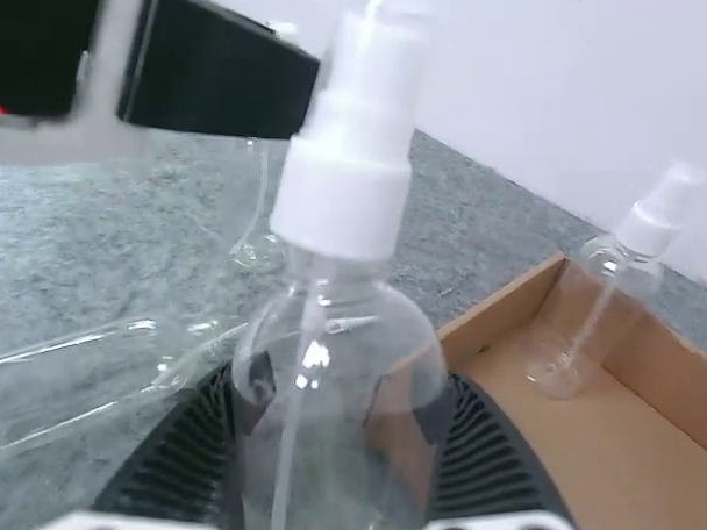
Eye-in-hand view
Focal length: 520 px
<question>The spot at [99, 412] is how far from the camera (millimeters)?</question>
<answer>240 mm</answer>
<question>How far is the spot at [614, 1] beyond the spot at [5, 179] as seen from the camera (millimeters)?</question>
<answer>93 mm</answer>
<question>I need to know if the spot at [321, 358] is closer than 40 mm to the camera. Write 1 for yes and 0 for no.</question>
<answer>0</answer>
<question>What depth does the camera see the spot at [436, 481] at (millimeters)?</question>
<answer>92 mm</answer>
